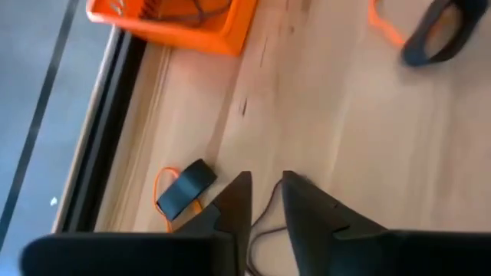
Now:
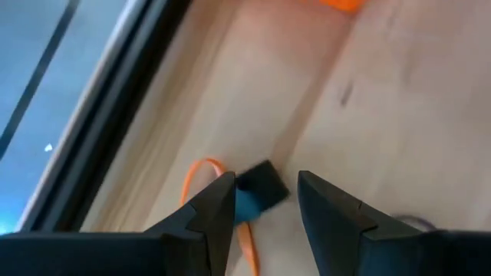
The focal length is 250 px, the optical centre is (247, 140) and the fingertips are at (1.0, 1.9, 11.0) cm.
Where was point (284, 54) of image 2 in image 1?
[203, 89]
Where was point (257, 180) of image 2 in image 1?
[196, 172]
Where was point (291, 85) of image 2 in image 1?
[210, 108]
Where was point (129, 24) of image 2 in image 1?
[105, 76]
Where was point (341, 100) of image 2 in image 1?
[241, 113]
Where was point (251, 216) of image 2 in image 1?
[196, 196]
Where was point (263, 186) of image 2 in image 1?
[201, 175]
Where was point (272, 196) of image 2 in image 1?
[207, 180]
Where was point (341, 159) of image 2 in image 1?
[247, 151]
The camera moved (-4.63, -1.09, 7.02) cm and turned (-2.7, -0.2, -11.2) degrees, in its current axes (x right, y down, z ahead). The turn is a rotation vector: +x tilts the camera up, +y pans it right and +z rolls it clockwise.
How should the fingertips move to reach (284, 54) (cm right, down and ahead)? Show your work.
In image 1: (203, 89)
Lens distortion: small
With the camera's turn undone = (203, 89) rotated by (2.7, 0.2, 11.2) degrees = (215, 69)
Parallax in x = 215 - 284 = -69 px
Pixels from centre = 215 - 247 = -32 px
Depth = (focal length * move right - pixels from centre * move ahead) / parallax = (250 * (-4.63) - (-32) * 7.02) / (-69) = (-1157.5 - (-224.64)) / (-69) = -932.86 / (-69) = 13.5 cm
Right of the camera = (x - centre x) * depth / focal length = (284 - 247) * 13.5 / 250 = 2.0 cm
Down from the camera = (y - centre y) * depth / focal length = (54 - 140) * 13.5 / 250 = -4.6 cm
From the fingertips = (right, down, depth) - fingertips = (2.0, -4.6, 13.5) - (1.0, 1.9, 11.0) = (1.0, -6.5, 2.5) cm
If I closed now, would that point be between the fingertips? no
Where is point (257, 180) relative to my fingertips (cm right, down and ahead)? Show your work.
In image 1: (196, 172)
Lens distortion: small
With the camera's turn undone = (196, 172) rotated by (2.7, 0.2, 11.2) degrees = (193, 150)
Parallax in x = 193 - 257 = -64 px
Pixels from centre = 193 - 247 = -54 px
Depth = (focal length * move right - pixels from centre * move ahead) / parallax = (250 * (-4.63) - (-54) * 7.02) / (-64) = (-1157.5 - (-379.08)) / (-64) = -778.42 / (-64) = 12.2 cm
Right of the camera = (x - centre x) * depth / focal length = (257 - 247) * 12.2 / 250 = 0.5 cm
Down from the camera = (y - centre y) * depth / focal length = (180 - 140) * 12.2 / 250 = 2.0 cm
From the fingertips = (right, down, depth) - fingertips = (0.5, 2.0, 12.2) - (1.0, 1.9, 11.0) = (-0.5, 0.1, 1.2) cm
If I closed now, would that point be between the fingertips? maybe
